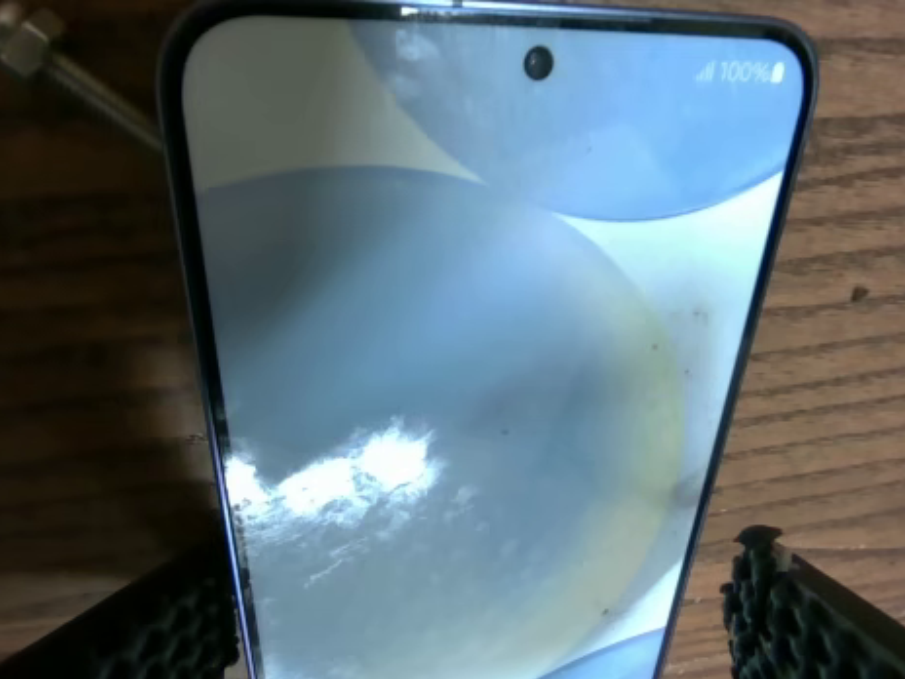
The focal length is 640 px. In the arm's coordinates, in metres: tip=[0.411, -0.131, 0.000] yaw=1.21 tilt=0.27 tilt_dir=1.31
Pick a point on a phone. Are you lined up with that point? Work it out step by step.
Phone: at (482, 176)
Spot straight below the gripper: (452, 574)
Error right in the image ≈ 0.002 m
Error up in the image ≈ 0.059 m
Image right, in the arm's axes = (cos(yaw), sin(yaw)) = (cos(1.21), sin(1.21)) = (0.353, 0.936)
Image up, in the arm's axes = (-sin(yaw), cos(yaw)) = (-0.936, 0.353)
Move = error right · image right + error up · image up = 0.002 · (0.353, 0.936) + 0.059 · (-0.936, 0.353) = (-0.055, 0.023) m
Goal = tip + move = (0.411, -0.131) + (-0.055, 0.023) = (0.356, -0.108) m
Distance to move = √((-0.055)² + 0.023²) = 0.060 m
Lined up (within 0.02 m)? 0.060 ≥ 0.02, so no
